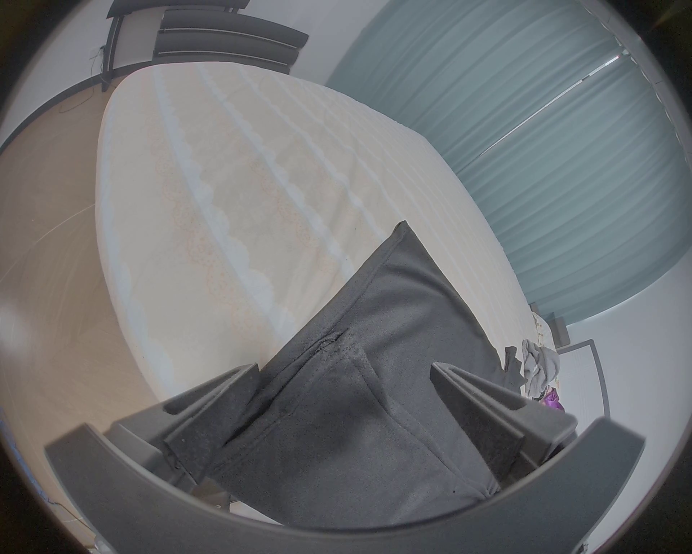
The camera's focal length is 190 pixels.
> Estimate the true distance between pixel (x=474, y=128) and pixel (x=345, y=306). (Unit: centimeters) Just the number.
168.7
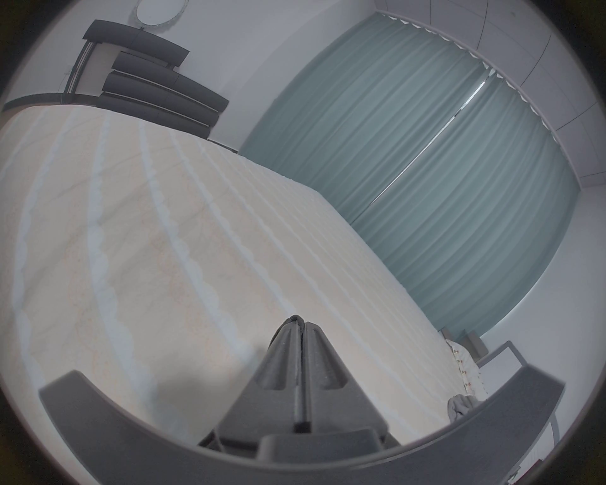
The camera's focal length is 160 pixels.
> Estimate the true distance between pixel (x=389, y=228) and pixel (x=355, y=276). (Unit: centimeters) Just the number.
101.9
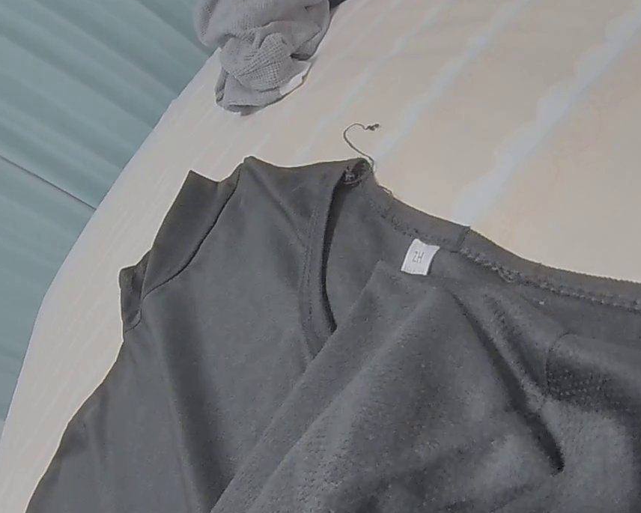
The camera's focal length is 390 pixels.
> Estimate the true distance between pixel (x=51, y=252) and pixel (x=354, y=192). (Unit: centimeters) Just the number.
181.5
